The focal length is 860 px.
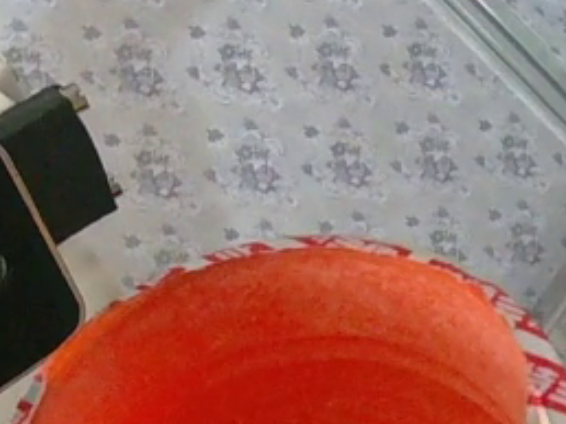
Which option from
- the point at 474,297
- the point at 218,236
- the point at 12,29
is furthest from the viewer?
the point at 218,236

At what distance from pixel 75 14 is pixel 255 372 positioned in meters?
0.683

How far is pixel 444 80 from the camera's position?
2.651 feet

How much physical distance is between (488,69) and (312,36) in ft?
0.574

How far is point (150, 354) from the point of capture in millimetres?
76

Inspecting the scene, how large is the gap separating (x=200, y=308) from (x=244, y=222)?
693mm

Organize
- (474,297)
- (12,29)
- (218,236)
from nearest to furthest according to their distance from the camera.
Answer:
(474,297)
(12,29)
(218,236)

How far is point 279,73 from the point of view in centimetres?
76.8

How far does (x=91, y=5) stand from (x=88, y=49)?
0.035 meters

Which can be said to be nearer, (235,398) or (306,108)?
(235,398)

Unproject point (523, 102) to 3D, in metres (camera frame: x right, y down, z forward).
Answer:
(0.233, -0.105, 0.832)

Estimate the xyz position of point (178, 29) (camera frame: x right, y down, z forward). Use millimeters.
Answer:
(-87, -152, 743)

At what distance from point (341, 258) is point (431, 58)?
0.754 metres

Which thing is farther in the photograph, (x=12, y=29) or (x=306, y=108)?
(x=306, y=108)

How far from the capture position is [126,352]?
74 mm

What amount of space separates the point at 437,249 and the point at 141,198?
284 millimetres

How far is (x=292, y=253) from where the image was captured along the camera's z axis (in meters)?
0.076

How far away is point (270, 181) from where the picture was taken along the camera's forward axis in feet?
2.537

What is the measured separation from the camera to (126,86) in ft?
2.413

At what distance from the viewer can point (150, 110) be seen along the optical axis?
29.19 inches

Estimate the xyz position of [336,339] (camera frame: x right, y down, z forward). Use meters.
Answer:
(0.005, 0.012, 0.080)

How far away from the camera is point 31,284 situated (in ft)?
0.441
